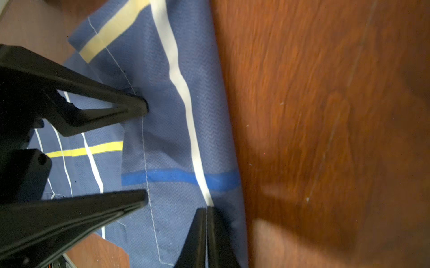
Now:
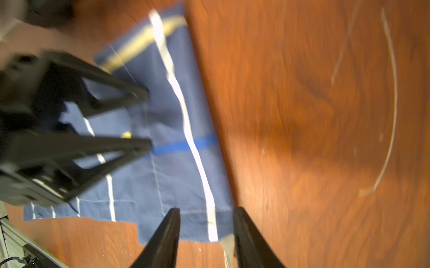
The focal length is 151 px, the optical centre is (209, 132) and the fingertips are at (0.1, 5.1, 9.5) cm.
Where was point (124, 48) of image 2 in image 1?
[107, 24]
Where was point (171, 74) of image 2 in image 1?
[175, 67]
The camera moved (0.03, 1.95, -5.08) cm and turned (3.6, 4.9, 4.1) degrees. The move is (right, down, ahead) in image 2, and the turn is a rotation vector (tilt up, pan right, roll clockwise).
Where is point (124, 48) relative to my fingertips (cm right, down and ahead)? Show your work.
Same point in image 1: (107, 24)
Lens distortion: small
Without the rotation = (107, 24) rotated by (-3.6, -4.9, -4.1) degrees = (84, 39)
Shift in x = 84 − 124 = -40 px
Pixels from centre = 84 − 209 = -125 px
Depth = (focal length × move right − pixels from centre × move ahead) ÷ shift = (151 × 0.03 − (-125) × (-5.08)) ÷ (-40) = (4.53 − 635) ÷ (-40) = -630.47 ÷ (-40) = 15.8 cm
Right of the camera ≈ -8.9 cm
Down from the camera ≈ -8.2 cm
From the fingertips = (right, down, depth) − fingertips = (-8.9, -8.2, 15.8) − (0.1, 5.1, 9.5) = (-9.0, -13.3, 6.3) cm
Between the fingers? no
